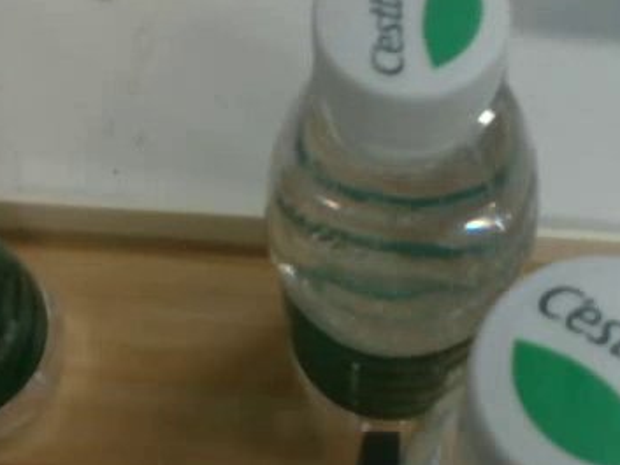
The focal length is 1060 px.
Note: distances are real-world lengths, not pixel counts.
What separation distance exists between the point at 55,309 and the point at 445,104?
0.693ft

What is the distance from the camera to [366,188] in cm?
18.8

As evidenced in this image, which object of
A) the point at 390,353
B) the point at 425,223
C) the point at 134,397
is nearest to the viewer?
the point at 425,223

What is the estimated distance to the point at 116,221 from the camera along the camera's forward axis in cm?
36.0

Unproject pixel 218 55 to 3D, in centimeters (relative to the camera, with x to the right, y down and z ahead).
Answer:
(-3.3, -6.4, 38.8)

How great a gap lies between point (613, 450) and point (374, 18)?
81 millimetres

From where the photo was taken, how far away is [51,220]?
36.2cm

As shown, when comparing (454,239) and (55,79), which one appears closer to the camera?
(454,239)

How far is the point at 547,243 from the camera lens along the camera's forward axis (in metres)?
0.346

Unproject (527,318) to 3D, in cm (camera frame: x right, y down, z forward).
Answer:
(2.6, 1.0, 12.7)

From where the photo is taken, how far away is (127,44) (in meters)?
0.393

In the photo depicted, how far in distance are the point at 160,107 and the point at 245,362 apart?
0.100 metres

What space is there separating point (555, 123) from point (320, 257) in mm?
181

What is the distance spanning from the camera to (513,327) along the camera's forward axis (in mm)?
127

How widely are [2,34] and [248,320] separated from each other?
0.476 ft

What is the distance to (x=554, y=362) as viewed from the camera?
12.3 centimetres

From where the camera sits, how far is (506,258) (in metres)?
0.221

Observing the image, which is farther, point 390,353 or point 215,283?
point 215,283

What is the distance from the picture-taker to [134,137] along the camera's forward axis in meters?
0.379

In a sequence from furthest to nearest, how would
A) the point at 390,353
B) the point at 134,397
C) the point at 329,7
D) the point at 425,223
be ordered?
the point at 134,397
the point at 390,353
the point at 425,223
the point at 329,7

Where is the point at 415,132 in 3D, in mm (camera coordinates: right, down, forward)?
(17, -16, 170)

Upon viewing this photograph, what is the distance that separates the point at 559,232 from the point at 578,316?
231 mm

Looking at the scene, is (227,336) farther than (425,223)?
Yes
